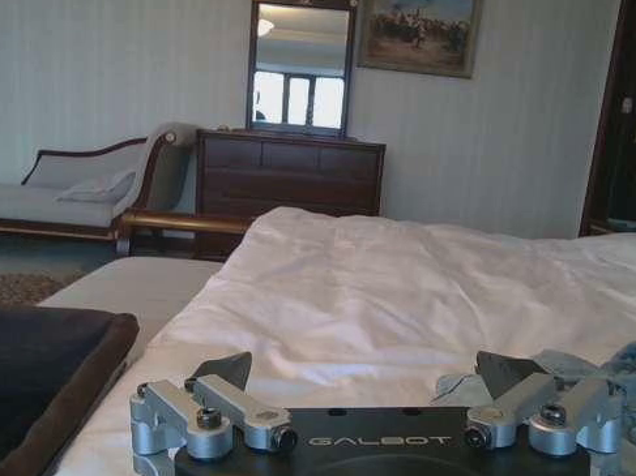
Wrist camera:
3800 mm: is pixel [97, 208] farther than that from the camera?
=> No
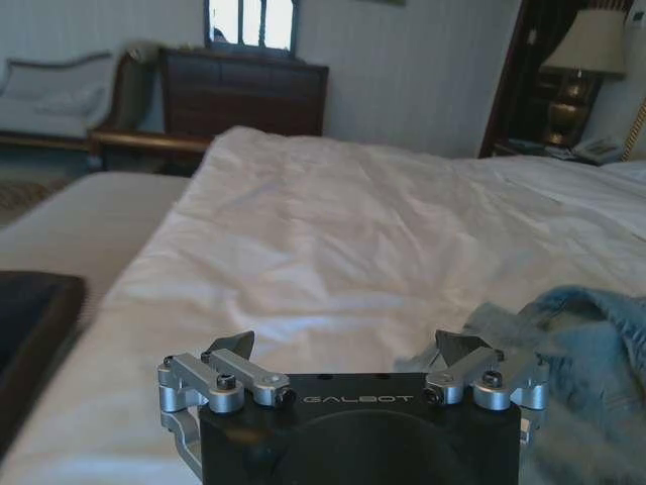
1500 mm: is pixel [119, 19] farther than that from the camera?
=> Yes
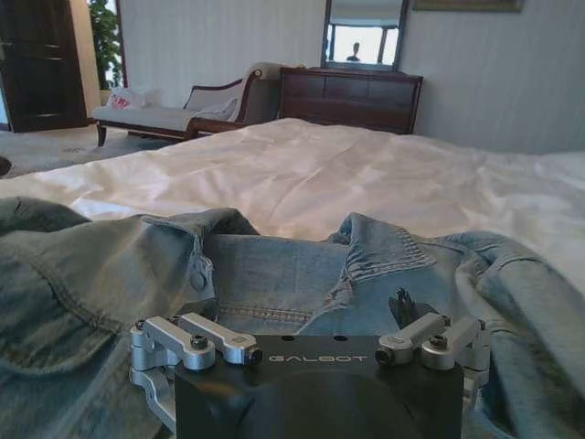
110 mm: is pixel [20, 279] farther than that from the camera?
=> Yes
